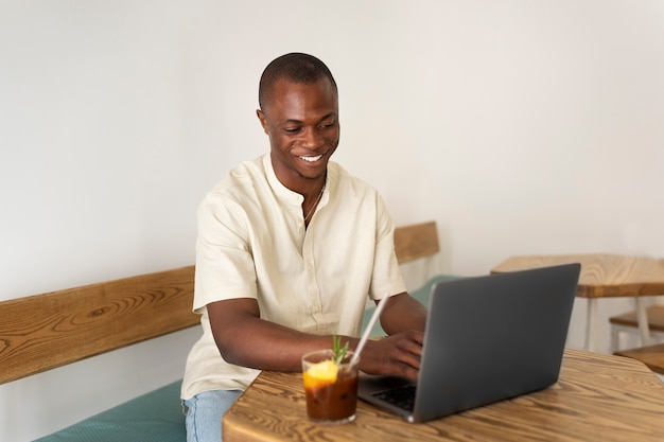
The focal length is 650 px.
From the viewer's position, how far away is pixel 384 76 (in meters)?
3.68

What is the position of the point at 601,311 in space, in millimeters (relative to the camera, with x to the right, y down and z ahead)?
(1432, 478, 3457)

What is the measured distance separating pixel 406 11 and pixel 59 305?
2.74 m

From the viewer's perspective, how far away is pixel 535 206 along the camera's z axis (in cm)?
361

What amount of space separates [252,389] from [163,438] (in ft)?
1.99

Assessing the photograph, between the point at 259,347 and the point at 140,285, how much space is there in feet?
2.89

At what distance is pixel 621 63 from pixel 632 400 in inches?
104

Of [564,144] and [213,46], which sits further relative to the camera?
[564,144]

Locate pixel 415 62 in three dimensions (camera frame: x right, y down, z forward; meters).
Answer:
(0.49, -0.94, 3.83)

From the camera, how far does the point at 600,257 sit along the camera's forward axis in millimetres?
3014

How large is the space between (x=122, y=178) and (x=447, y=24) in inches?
89.5

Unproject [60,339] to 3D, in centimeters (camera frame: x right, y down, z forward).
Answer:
(-75, 33, 181)

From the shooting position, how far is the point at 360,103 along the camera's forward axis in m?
3.48

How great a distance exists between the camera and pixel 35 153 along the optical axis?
2.00m

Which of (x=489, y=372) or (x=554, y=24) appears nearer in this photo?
(x=489, y=372)

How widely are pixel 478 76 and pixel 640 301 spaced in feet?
5.32

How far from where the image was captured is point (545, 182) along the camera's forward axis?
356cm

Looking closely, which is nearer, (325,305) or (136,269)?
(325,305)

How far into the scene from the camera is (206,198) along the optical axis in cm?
157

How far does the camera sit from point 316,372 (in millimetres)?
977

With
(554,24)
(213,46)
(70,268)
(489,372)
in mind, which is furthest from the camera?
(554,24)

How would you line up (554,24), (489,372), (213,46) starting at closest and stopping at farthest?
1. (489,372)
2. (213,46)
3. (554,24)

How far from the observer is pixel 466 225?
3.86m
